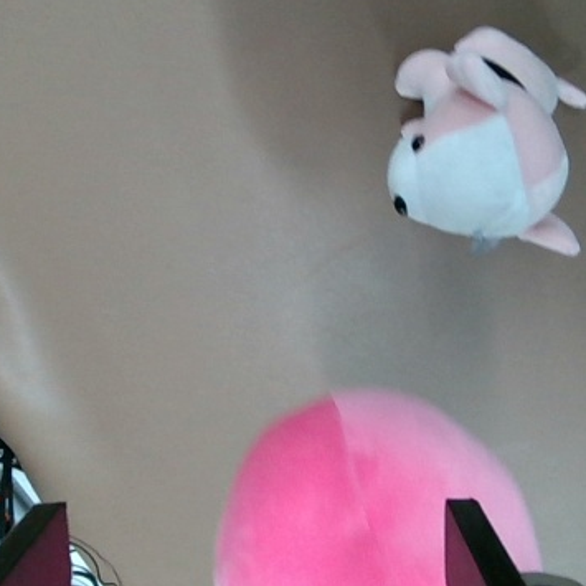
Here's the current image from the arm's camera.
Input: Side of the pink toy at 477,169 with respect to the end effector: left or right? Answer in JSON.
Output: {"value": "right"}
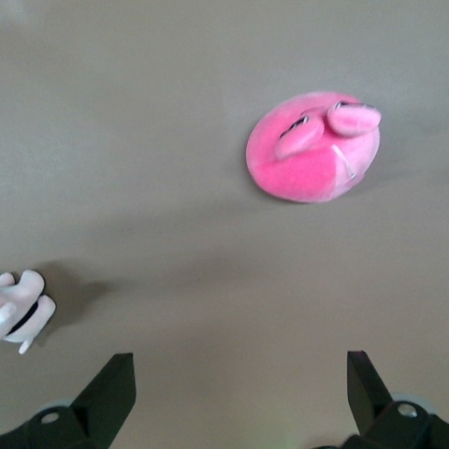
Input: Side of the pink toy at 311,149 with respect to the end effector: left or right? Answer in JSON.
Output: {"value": "right"}
